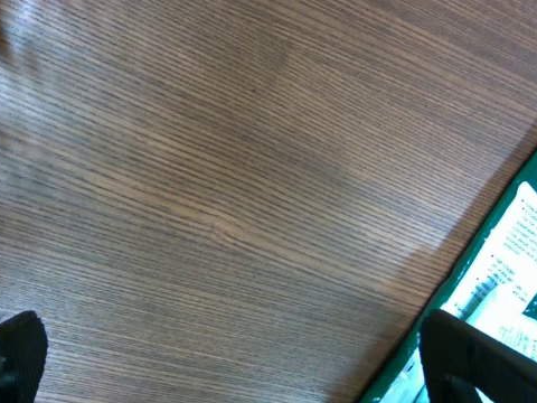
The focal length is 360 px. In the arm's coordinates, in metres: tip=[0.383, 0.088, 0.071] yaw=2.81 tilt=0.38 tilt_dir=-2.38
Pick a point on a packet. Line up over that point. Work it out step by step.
Packet: at (528, 252)
Going straight down, the gripper lands at: (201, 251)
Error right in the image ≈ 0.182 m
Error up in the image ≈ -0.005 m
Image right, in the arm's axes = (cos(yaw), sin(yaw)) = (cos(2.81), sin(2.81)) = (-0.946, 0.326)
Image up, in the arm's axes = (-sin(yaw), cos(yaw)) = (-0.326, -0.946)
Move = error right × image right + error up × image up = 0.182 × (-0.946, 0.326) + (-0.005) × (-0.326, -0.946) = (-0.171, 0.064) m
New position = tip + move = (0.383, 0.088) + (-0.171, 0.064) = (0.212, 0.152) m
Distance to move = √((-0.171)² + 0.064²) = 0.183 m
Lined up already (within 0.02 m)? 0.183 ≥ 0.02, so no
